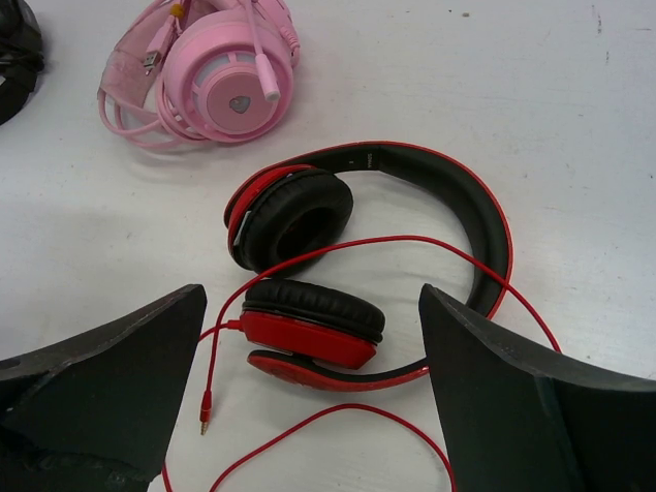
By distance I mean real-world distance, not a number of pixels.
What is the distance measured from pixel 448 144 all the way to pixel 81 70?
44.6cm

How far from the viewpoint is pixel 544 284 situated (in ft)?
0.90

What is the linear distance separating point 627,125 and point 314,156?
0.24 metres

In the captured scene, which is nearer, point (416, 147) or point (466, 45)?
point (416, 147)

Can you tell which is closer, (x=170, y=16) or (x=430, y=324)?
(x=430, y=324)

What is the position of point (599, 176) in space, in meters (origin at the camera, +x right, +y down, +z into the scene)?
(0.199, -0.051, 0.294)

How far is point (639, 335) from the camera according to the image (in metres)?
0.25

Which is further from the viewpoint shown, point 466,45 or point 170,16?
point 466,45

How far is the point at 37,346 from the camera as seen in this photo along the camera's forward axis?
351mm

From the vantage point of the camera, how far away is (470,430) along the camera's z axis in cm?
9.9

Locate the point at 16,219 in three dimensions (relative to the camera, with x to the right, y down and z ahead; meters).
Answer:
(-0.325, -0.028, 0.417)

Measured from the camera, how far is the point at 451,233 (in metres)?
0.30

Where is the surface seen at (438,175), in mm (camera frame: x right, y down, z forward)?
(78, -50, 288)

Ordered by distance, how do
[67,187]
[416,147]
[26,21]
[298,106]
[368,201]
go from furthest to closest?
[26,21] → [67,187] → [298,106] → [368,201] → [416,147]

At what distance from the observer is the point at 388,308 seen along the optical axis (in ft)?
0.96

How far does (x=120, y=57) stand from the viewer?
0.41 meters

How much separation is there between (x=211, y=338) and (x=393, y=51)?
1.011 ft

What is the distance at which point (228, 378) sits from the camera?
300 mm

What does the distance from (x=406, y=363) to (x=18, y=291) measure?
36.6 centimetres

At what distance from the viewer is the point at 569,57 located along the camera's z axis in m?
0.34

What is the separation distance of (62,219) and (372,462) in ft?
1.21

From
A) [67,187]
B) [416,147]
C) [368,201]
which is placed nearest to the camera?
[416,147]

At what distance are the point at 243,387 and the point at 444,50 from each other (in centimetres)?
33.9
